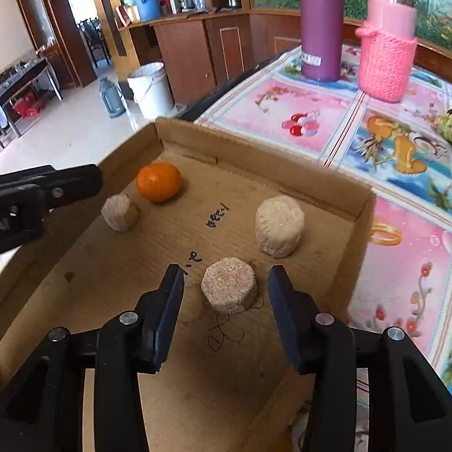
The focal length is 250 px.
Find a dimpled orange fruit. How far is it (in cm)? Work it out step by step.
Location: (157, 180)
Edges: (158, 162), (158, 202)
Apparent size = 202 - 162 = 40 px
Actual size ≈ 3.1 cm
Distance from the camera = focal length * actual size / apparent size = 250 * 3.1 / 40 = 19.4 cm
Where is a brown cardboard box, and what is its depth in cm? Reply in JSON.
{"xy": [235, 396], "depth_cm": 10.8}
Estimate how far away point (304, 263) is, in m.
0.154
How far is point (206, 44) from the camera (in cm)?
113.9
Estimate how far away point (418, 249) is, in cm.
14.4
